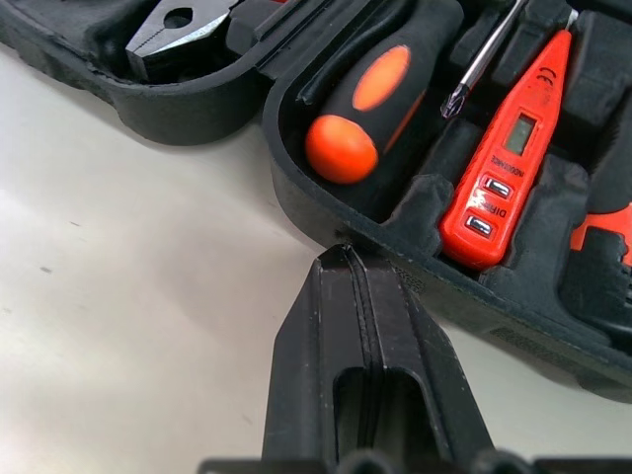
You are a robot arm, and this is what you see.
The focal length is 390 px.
Between the black-and-orange screwdriver handle @ (380,99) and the spot at (217,138), what's the distance? Roughly is fine.
0.05m

From the camera, how far is the black-and-orange screwdriver handle @ (380,99)? Roughly is fine.
0.11m

Need depth of the spot at (335,305) from the camera. Roughly is fine.
0.07m

In this picture, how far from the camera is the spot at (457,215)? Roughly is fine.
0.10m

How far does the spot at (269,24) lie from the point of view of this shot? Roughly is fine.
0.11m

